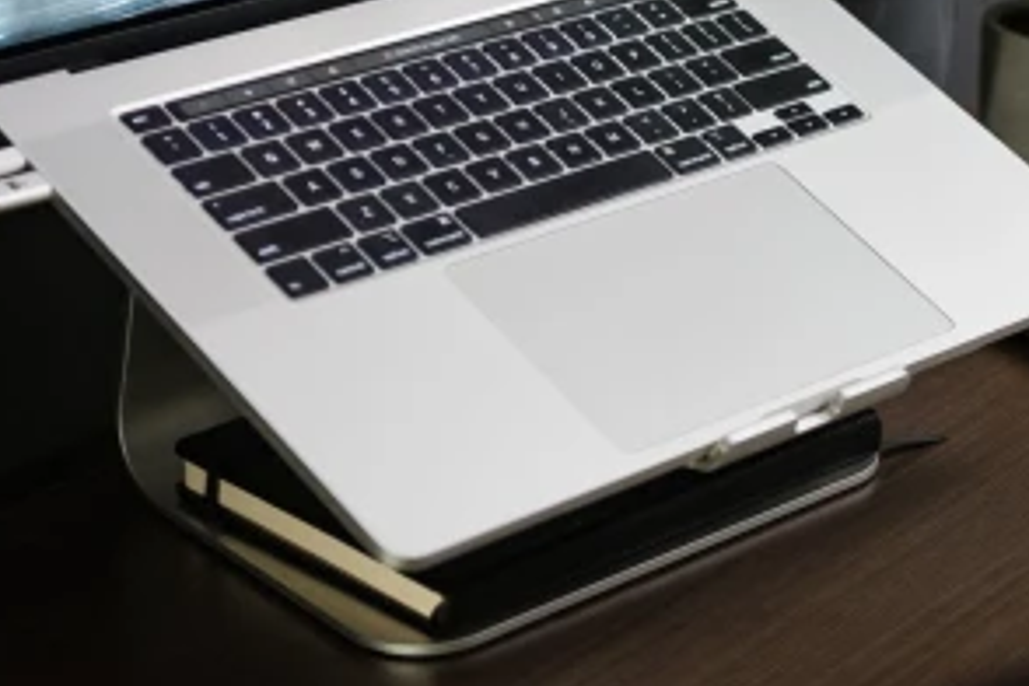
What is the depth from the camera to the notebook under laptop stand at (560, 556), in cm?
109.9
